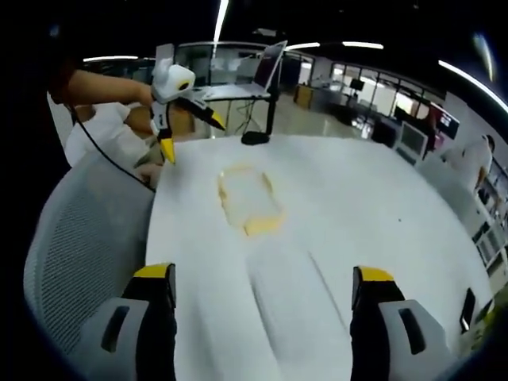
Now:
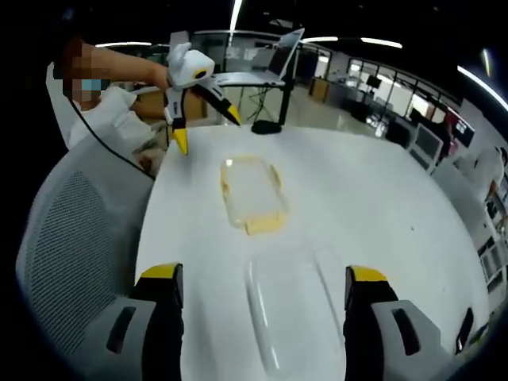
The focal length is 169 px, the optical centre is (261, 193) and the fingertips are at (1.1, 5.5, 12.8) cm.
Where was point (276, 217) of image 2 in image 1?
[272, 219]
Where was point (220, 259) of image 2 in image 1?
[223, 259]
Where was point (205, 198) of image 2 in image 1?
[204, 207]
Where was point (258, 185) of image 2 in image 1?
[252, 191]
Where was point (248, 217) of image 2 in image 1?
[245, 221]
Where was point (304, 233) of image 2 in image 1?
[299, 233]
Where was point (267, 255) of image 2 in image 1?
[266, 253]
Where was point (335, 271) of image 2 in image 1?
[331, 265]
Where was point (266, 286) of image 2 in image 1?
[268, 281]
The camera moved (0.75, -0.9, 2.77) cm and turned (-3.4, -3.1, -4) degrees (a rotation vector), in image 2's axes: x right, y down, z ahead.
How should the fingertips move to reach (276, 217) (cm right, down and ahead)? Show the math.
Match in image 1: (272, 219)
Lens distortion: small
Corrected for the turn = (272, 219) rotated by (3.4, 3.1, 4) degrees = (280, 210)
Disparity in y = 210 − 217 = -7 px, too small to triangulate
Estimated depth ≈ 28.2 cm
Right of the camera = (x − centre x) × depth ÷ focal length = (276 − 261) × 28.2 ÷ 169 = 2.5 cm
Down from the camera = (y − centre y) × depth ÷ focal length = (217 − 193) × 28.2 ÷ 169 = 4.0 cm
Offset = (right, down, depth) − fingertips = (2.5, 4.0, 28.2) − (1.1, 5.5, 12.8) = (1.4, -1.5, 15.4) cm
Is that point where the fingertips would close? no
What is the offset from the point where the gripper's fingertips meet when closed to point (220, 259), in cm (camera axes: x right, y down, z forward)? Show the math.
Match in image 1: (223, 259)
Lens distortion: small
Corrected for the turn = (223, 259) rotated by (3.4, 3.1, 4) degrees = (229, 245)
Disparity in y = 245 − 259 = -14 px
Pixels from centre = 245 − 193 = 52 px
Depth = (focal length × move down − pixels from centre × move ahead) ÷ disparity = (169 × (-0.9) − 52 × 2.77) ÷ (-14) = (-152.1 − 144.04) ÷ (-14) = -296.14 ÷ (-14) = 21.2 cm
Right of the camera ≈ -5.5 cm
Down from the camera ≈ 8.9 cm
Offset = (right, down, depth) − fingertips = (-5.5, 8.9, 21.2) − (1.1, 5.5, 12.8) = (-6.6, 3.4, 8.4) cm
Is that point where the fingertips would close? no
